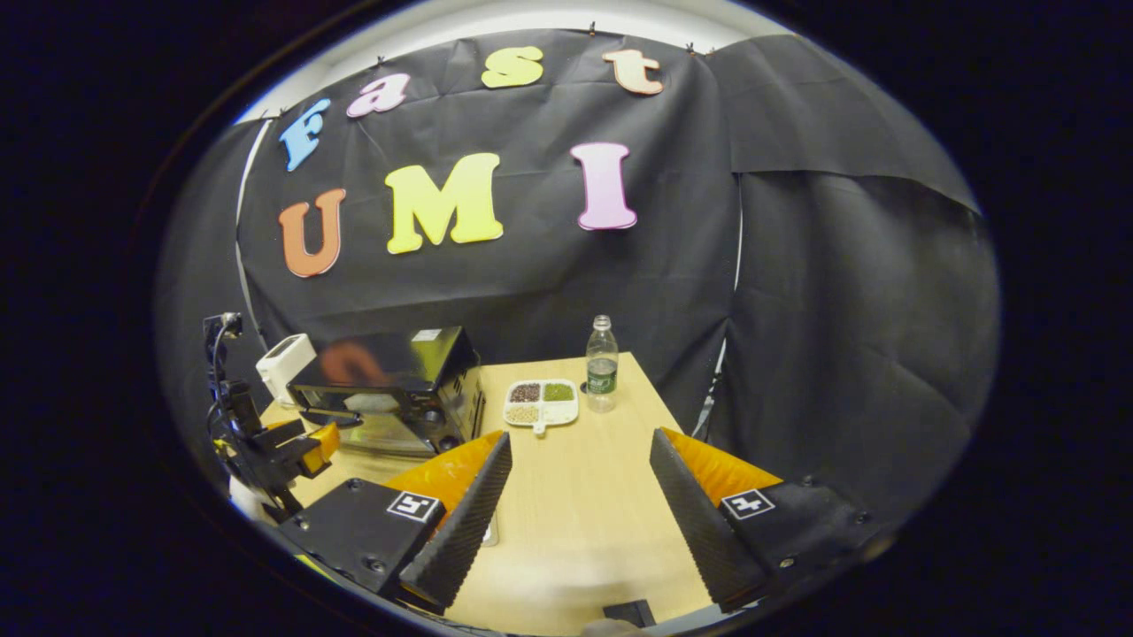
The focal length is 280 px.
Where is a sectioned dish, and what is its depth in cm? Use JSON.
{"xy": [542, 402], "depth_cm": 58.5}
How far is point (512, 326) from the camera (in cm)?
82.6
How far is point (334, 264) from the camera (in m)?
0.653
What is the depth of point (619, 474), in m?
0.403
